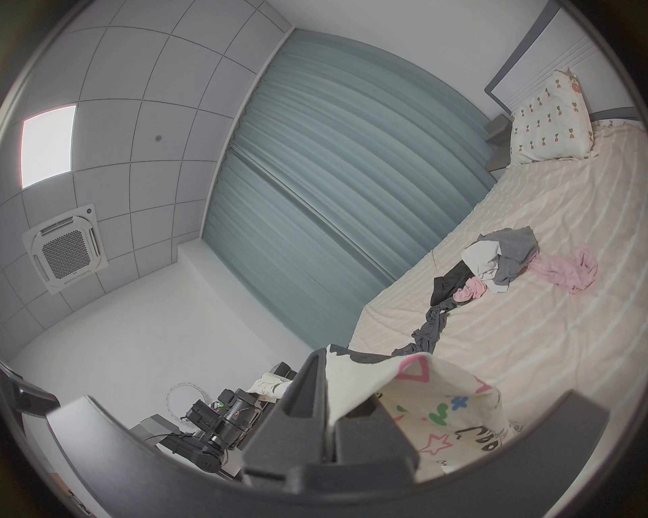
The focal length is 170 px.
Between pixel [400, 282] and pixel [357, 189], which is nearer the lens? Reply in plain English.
Should be pixel [400, 282].
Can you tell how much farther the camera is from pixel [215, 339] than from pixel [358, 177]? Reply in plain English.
2.1 feet farther.
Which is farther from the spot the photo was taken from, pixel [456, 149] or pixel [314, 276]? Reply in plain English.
Pixel [314, 276] sits farther back.
